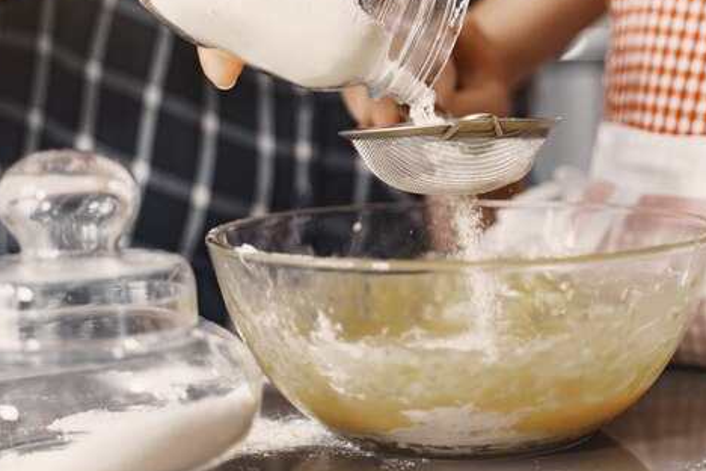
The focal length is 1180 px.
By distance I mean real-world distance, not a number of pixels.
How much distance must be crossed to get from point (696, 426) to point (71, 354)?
14.6 inches

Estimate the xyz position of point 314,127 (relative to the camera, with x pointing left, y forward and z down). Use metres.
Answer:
(0.05, 1.46, -0.13)

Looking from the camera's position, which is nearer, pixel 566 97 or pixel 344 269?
pixel 344 269

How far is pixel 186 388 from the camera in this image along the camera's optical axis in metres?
0.56

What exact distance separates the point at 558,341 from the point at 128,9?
3.18 feet

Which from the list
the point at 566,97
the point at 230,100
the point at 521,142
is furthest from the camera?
the point at 566,97

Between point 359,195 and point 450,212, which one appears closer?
point 450,212

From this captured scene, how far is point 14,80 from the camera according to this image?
4.78ft

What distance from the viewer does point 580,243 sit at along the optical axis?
833 mm

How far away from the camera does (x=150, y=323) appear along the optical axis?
0.60 meters

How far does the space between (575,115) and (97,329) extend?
78.4 inches

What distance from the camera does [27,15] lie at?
4.73 ft

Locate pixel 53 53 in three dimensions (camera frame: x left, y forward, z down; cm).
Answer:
(36, 145, -22)

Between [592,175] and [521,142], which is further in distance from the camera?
[592,175]

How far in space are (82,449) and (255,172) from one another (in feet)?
3.08

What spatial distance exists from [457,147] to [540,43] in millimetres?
511

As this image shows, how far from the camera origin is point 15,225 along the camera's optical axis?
28.3 inches

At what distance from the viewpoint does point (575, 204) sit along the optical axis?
0.81 m

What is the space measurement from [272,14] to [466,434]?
247 mm

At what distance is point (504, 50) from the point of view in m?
1.16

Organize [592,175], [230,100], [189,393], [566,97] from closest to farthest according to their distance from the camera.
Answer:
[189,393] → [592,175] → [230,100] → [566,97]

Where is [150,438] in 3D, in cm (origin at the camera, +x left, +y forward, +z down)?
(9, 54, 9)

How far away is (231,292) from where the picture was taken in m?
0.67
